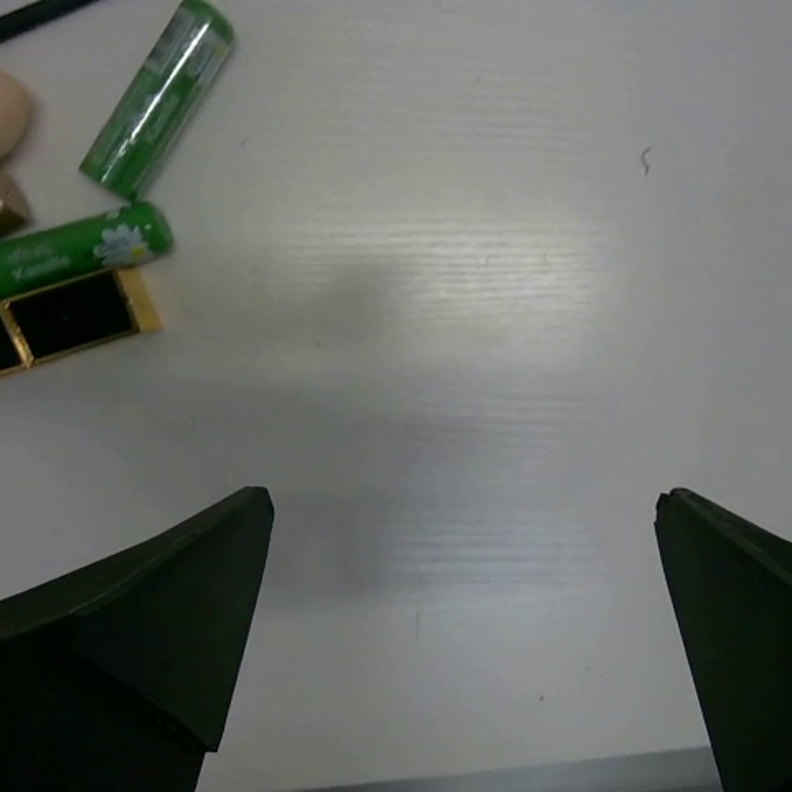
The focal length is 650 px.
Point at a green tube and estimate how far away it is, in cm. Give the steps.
Pixel: (122, 238)
Edge pixels: (49, 230), (63, 279)
Span in the image = √((63 - 49)² + (279 - 230)²) = 51 px
Actual span ≈ 1.6 cm
Distance from the camera = focal length × actual span / span in the image = 650 × 1.6 / 51 = 20.4 cm
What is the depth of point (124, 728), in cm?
8.6
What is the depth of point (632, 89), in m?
0.25
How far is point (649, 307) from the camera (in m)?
0.26
